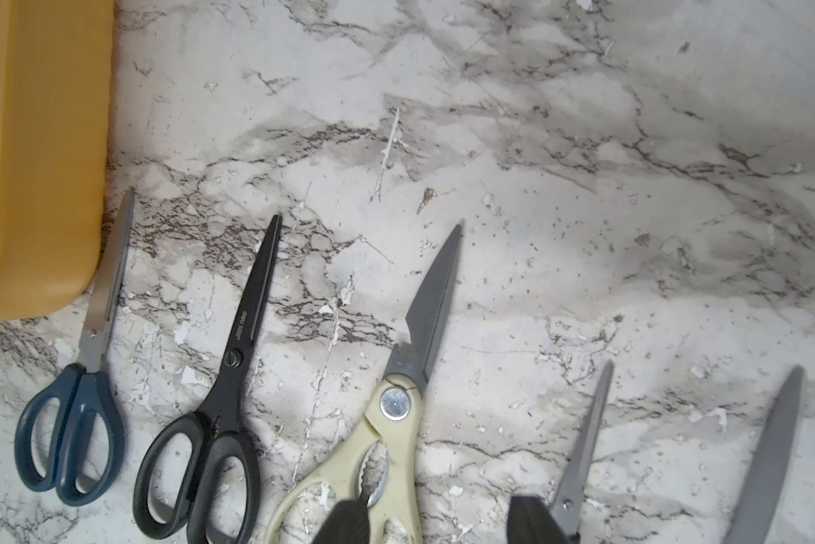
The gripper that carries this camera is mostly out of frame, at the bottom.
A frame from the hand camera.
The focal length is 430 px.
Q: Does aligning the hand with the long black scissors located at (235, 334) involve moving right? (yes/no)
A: No.
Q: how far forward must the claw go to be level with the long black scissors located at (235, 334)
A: In the pointing direction, the distance still to close between the jaws and the long black scissors located at (235, 334) is 0.13m.
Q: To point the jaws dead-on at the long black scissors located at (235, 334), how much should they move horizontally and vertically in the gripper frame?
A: To center the long black scissors located at (235, 334) on the tool axis, the gripper moves 0.10m to the left and 0.04m down.
